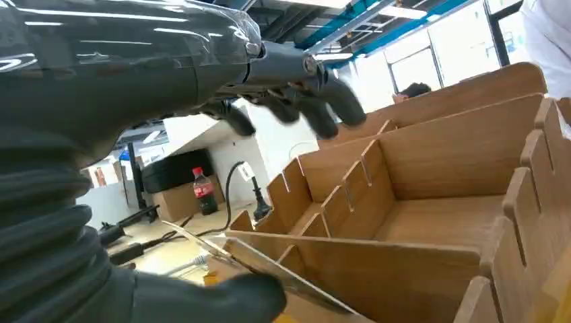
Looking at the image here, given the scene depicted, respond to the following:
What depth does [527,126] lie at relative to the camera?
15.2 centimetres

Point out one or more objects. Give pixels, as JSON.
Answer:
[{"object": "thin card", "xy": [269, 268]}]

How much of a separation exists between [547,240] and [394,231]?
0.094 m

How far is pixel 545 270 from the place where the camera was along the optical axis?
4.31 inches

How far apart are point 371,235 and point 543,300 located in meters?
0.108

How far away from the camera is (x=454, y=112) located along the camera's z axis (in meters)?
0.196

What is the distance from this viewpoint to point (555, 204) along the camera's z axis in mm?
121

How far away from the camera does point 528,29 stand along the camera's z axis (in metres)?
0.591

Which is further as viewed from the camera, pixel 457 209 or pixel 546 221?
pixel 457 209

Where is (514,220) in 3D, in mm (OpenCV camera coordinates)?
(77, 19, 100)

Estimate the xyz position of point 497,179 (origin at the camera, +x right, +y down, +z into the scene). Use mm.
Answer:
(123, 8, 173)

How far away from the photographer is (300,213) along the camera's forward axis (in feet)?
0.970

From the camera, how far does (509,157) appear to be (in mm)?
164

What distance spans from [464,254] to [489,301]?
16 mm

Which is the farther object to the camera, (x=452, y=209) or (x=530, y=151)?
(x=452, y=209)

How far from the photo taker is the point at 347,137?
27.2 centimetres

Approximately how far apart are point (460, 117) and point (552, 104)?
1.85 inches
